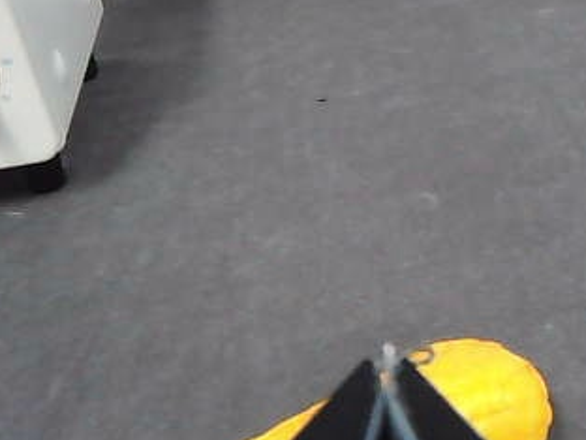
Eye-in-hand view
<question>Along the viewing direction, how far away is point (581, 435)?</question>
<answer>269 mm</answer>
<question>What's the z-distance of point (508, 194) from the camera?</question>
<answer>392 mm</answer>
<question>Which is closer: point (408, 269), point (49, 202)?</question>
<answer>point (408, 269)</answer>
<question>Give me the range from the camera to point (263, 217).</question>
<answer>405 mm</answer>
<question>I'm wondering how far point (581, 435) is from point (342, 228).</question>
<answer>154 mm</answer>
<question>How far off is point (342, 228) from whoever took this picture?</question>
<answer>388 mm</answer>
